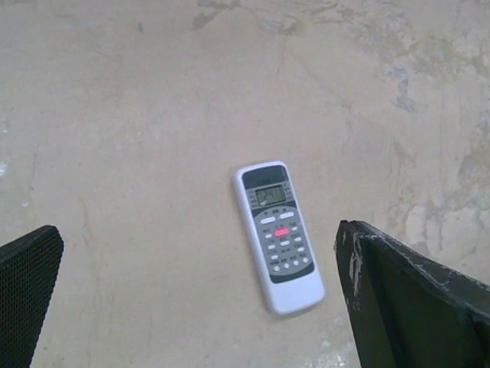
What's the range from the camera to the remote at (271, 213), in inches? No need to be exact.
Roughly 16 in
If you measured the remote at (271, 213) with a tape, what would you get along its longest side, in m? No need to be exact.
Roughly 0.13 m
